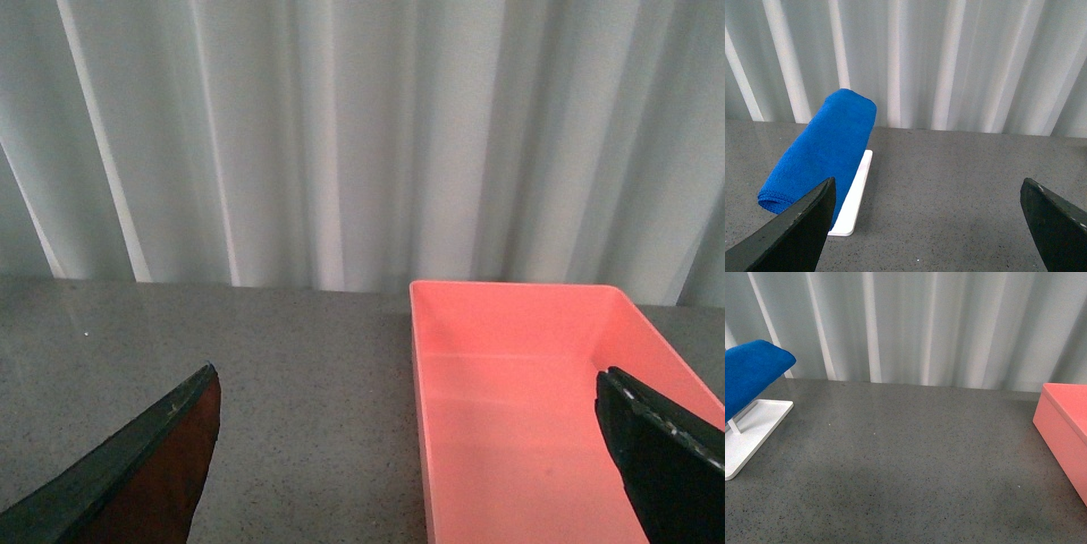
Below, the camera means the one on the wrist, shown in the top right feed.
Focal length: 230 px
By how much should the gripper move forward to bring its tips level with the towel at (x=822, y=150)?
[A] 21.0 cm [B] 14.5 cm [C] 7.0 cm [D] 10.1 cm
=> [A] 21.0 cm
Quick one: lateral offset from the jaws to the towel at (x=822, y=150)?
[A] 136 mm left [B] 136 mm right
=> [A] 136 mm left
